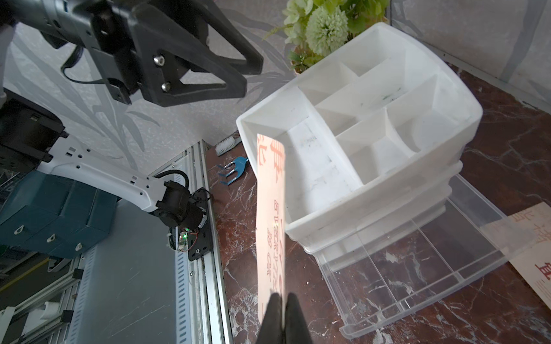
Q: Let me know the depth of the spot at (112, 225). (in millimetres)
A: 796 mm
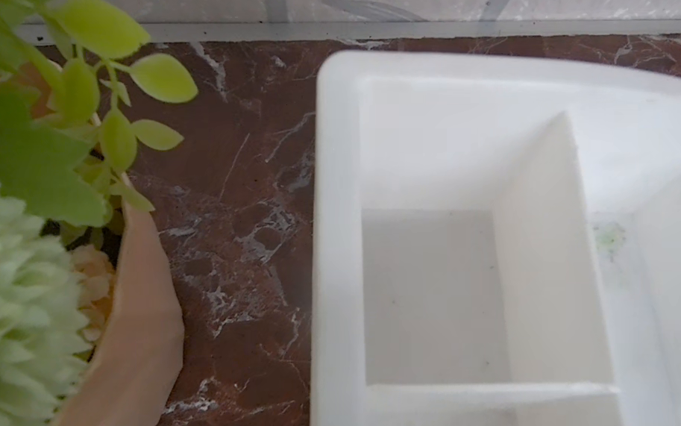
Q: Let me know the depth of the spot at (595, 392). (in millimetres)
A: 121 mm
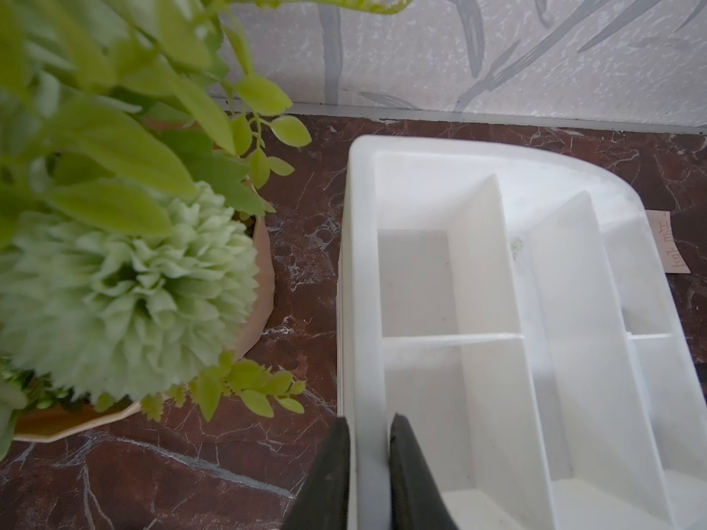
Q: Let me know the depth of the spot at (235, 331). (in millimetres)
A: 97 mm
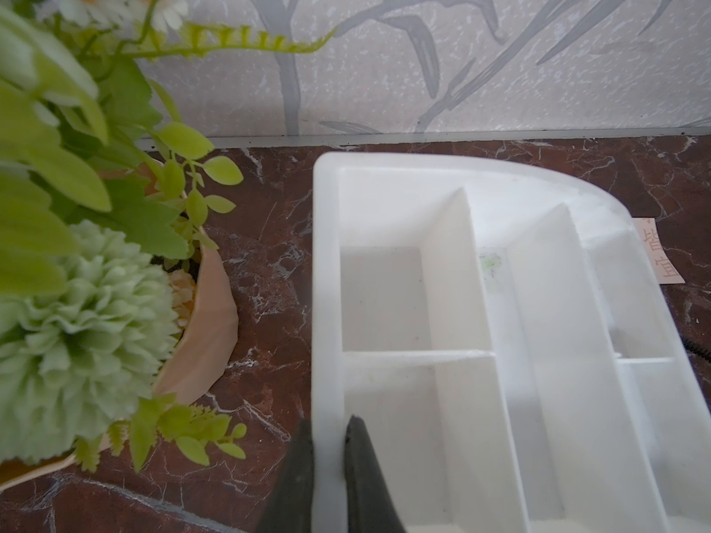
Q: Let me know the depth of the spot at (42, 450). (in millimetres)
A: 75 mm
